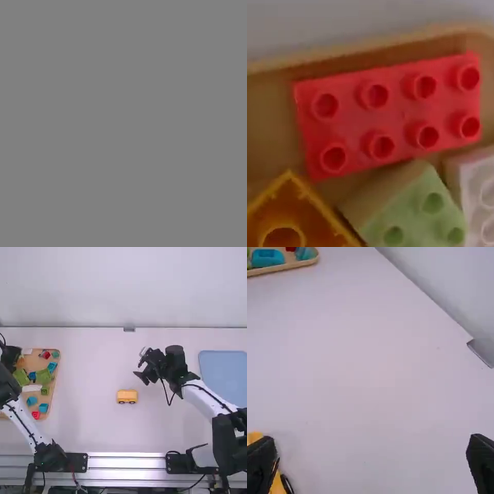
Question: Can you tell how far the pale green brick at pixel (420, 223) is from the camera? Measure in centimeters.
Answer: The pale green brick at pixel (420, 223) sits about 11.0 cm away.

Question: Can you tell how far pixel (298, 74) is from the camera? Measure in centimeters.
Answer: Pixel (298, 74) sits about 10.4 cm away.

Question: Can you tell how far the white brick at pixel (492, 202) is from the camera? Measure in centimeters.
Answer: The white brick at pixel (492, 202) sits about 13.0 cm away.

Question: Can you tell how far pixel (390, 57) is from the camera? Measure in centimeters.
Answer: Pixel (390, 57) sits about 11.5 cm away.

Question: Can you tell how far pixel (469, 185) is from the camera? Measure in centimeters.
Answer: Pixel (469, 185) sits about 12.4 cm away.

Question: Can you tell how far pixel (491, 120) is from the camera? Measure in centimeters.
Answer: Pixel (491, 120) sits about 13.6 cm away.

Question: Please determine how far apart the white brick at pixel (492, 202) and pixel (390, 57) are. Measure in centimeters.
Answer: Just about 6.8 cm.

